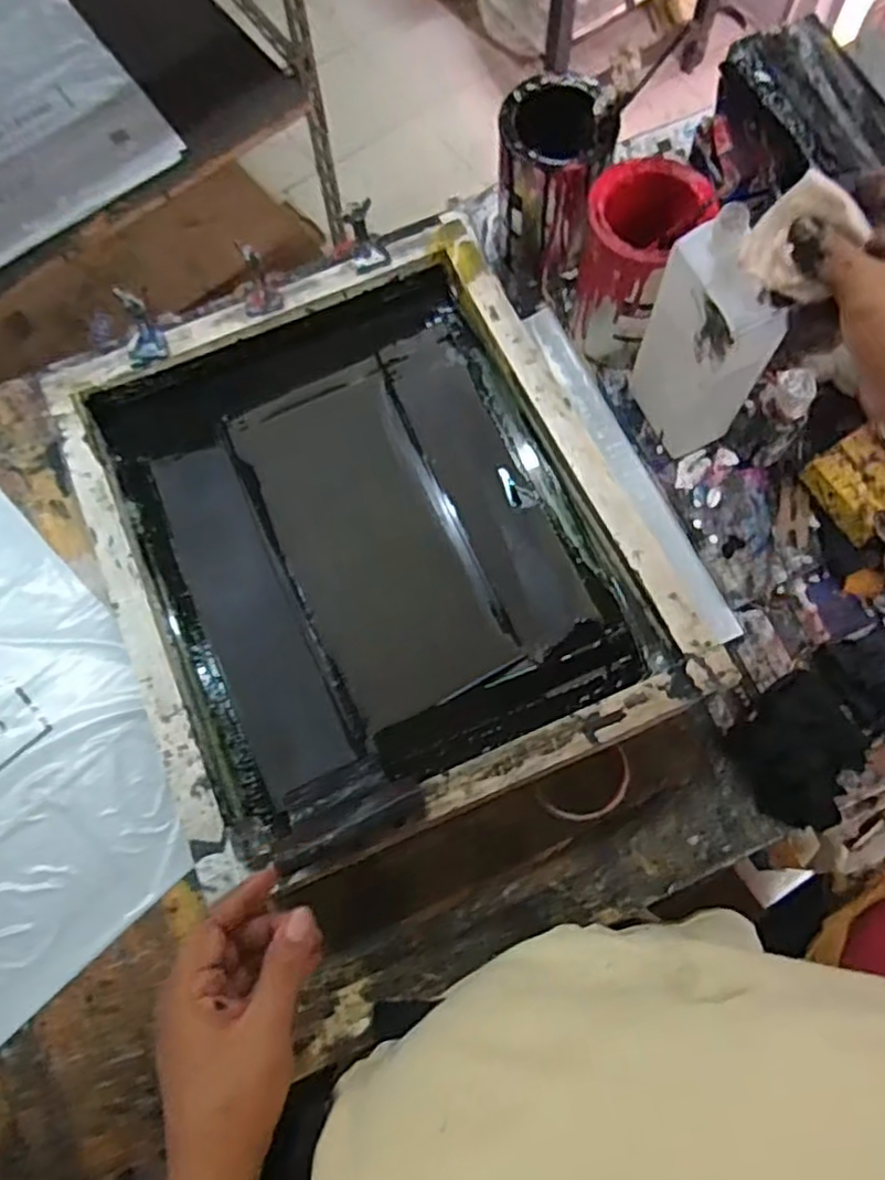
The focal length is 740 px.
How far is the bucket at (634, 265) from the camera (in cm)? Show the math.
Endpoints: (688, 164), (576, 348)
Physical span: about 20.4 cm
Apparent span = sqrt((688 - 576)^2 + (348 - 164)^2) = 215 px
Depth = focal length * physical span / apparent span = 740 * 20.4 / 215 = 70.2 cm
